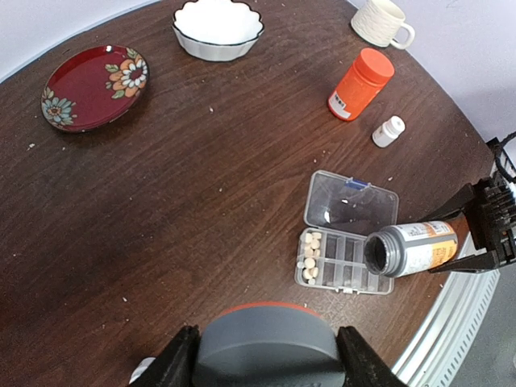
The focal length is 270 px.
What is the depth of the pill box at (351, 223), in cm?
32.0
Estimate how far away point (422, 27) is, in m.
0.508
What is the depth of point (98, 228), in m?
0.257
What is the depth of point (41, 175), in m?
0.254
